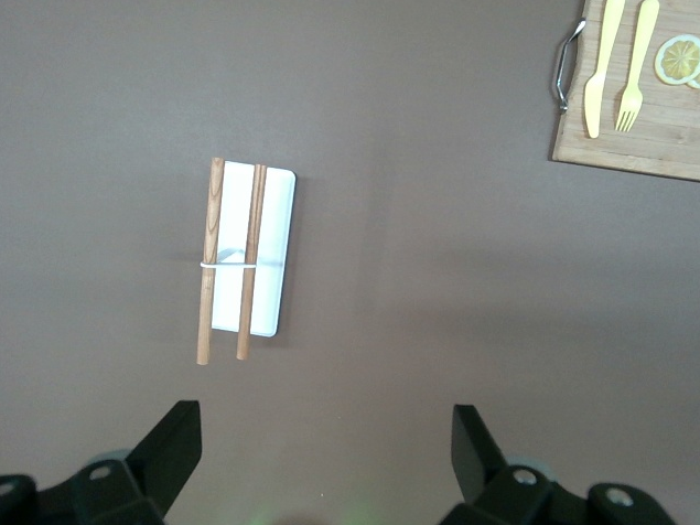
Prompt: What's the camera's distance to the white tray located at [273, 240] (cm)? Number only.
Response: 59.9

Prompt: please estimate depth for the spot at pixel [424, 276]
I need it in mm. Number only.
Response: 608

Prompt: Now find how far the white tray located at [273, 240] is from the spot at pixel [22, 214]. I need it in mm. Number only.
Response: 359

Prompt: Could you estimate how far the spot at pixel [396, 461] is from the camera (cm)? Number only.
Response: 65.6

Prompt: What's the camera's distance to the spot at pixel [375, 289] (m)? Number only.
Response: 0.612

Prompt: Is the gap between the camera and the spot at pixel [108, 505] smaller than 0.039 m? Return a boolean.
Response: false

